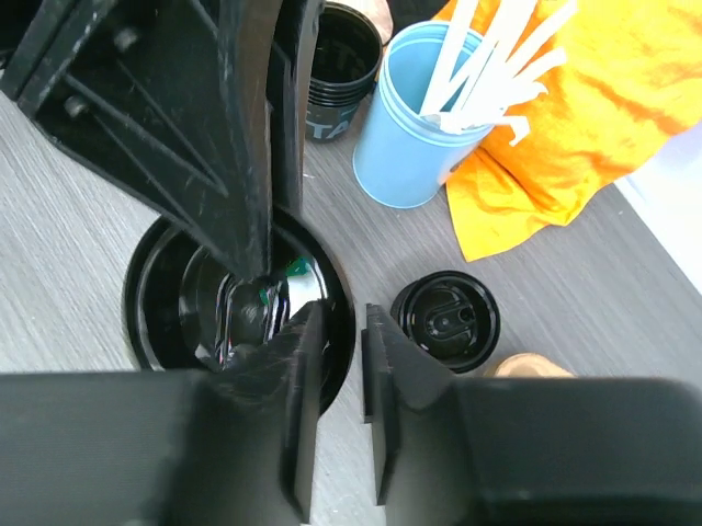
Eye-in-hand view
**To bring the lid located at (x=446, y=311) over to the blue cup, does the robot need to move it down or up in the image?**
up

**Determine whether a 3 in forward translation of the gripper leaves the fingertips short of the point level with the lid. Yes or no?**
Yes.

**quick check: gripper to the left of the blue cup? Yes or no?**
Yes.

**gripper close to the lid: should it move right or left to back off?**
left

